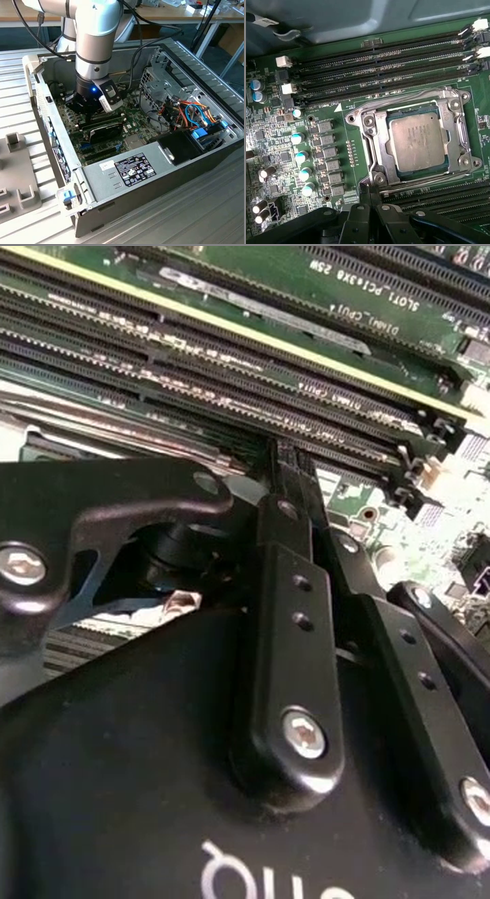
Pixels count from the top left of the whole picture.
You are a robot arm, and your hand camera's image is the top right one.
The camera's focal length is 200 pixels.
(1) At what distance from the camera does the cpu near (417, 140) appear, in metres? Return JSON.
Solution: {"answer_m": 0.159}
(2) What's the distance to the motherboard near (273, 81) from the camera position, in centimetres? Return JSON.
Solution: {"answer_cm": 16.3}
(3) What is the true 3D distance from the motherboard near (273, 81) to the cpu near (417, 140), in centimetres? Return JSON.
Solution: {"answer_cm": 12.5}
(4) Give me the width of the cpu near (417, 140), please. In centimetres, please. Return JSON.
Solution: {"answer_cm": 4.2}
